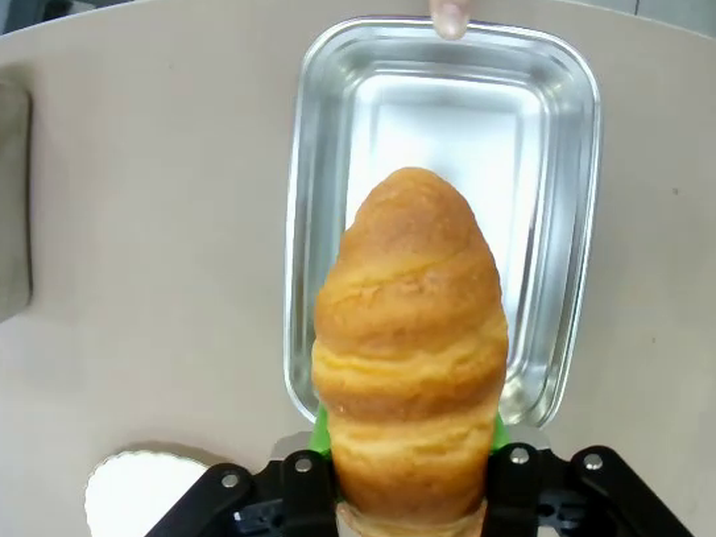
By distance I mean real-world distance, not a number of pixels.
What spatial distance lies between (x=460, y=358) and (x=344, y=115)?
0.551ft

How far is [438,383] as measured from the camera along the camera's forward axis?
0.321 ft

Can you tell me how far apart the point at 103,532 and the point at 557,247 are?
40.8 centimetres

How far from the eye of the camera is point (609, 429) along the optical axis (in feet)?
0.831

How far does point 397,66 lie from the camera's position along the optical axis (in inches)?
8.61

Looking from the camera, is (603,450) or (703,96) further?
(703,96)

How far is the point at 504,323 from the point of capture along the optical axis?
0.109 metres

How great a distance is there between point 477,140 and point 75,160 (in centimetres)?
25.3

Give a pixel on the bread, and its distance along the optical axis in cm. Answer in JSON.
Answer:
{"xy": [409, 345], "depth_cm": 9.8}

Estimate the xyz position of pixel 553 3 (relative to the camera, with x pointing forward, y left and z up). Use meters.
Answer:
(0.213, -0.103, 0.144)

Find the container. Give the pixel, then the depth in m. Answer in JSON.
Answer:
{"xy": [567, 66], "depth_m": 0.175}

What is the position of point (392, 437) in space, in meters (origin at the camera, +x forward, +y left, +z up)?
(0.100, -0.007, -0.037)

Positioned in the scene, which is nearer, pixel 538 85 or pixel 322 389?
pixel 322 389

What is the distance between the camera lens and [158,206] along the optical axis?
26.8 centimetres

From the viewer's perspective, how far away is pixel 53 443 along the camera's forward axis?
327mm

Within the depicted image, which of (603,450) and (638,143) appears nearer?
(603,450)

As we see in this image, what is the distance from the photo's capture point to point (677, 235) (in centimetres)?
22.6

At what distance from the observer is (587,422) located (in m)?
0.255

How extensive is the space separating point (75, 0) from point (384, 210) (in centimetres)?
131.2
